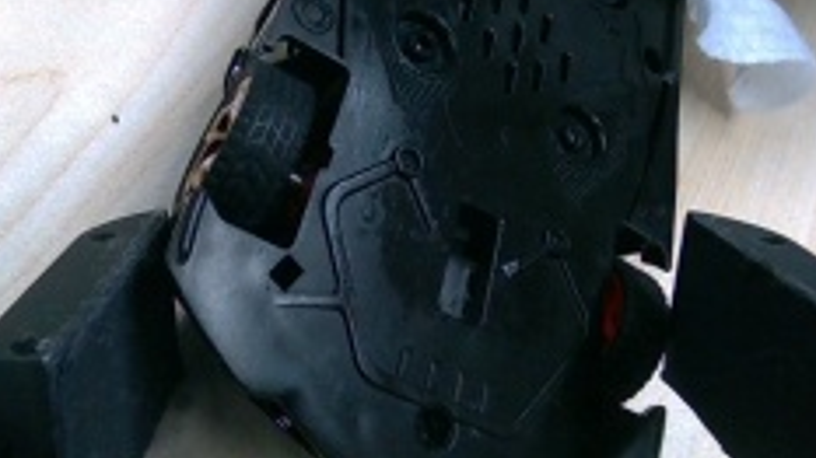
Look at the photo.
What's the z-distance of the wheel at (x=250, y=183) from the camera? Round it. 8 centimetres
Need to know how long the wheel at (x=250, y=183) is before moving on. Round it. 2 centimetres
